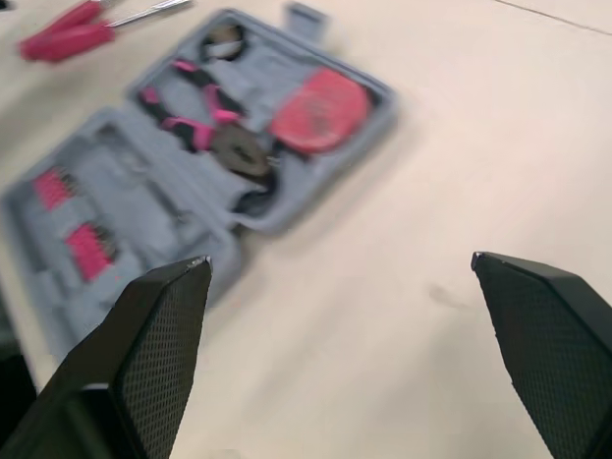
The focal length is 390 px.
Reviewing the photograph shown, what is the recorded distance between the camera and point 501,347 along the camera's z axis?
0.089 meters

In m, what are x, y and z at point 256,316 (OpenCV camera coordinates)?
(-0.026, 0.046, 0.205)

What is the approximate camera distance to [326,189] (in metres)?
0.231

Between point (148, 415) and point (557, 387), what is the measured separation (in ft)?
0.234

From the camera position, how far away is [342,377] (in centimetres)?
18.0

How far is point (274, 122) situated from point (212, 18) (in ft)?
0.460

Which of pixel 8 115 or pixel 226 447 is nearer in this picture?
pixel 226 447

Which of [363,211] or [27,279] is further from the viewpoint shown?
[27,279]

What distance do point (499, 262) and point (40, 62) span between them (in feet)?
1.660

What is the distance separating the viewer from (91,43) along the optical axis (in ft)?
1.291

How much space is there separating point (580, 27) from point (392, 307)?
22.1cm

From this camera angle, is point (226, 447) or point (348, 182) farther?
point (348, 182)

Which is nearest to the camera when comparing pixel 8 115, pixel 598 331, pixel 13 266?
pixel 598 331

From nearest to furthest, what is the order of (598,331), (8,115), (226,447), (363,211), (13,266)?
1. (598,331)
2. (226,447)
3. (363,211)
4. (13,266)
5. (8,115)

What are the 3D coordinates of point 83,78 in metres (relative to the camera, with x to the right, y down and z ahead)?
(-0.219, -0.149, 0.376)

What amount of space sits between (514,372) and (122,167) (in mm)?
276

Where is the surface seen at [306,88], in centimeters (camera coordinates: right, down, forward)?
(0.0, -9.0, 24.8)

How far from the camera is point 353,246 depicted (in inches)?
8.30

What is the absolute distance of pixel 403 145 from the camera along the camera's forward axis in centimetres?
23.4

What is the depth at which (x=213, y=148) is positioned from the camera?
0.843 ft

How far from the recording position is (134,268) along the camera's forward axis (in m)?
0.230

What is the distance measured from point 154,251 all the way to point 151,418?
0.182 m

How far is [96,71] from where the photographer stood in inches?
14.79
